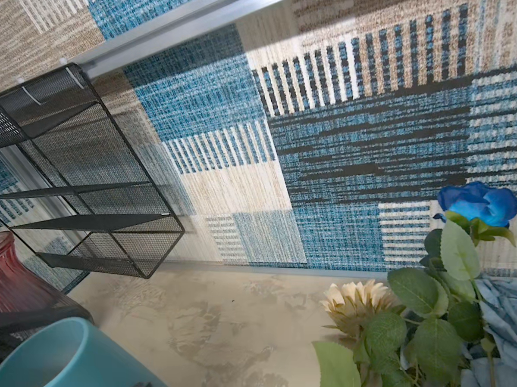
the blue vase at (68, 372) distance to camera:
189 mm.
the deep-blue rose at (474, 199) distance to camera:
302 mm.
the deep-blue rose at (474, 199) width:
38 mm.
